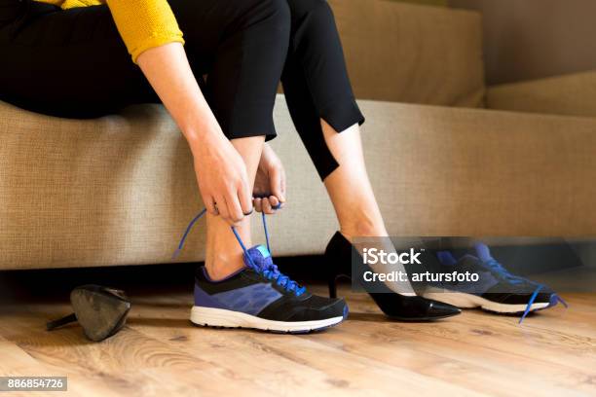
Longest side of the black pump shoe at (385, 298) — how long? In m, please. 0.24
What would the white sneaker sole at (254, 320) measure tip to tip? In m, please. 0.24
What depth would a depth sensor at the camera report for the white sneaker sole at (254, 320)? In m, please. 1.75
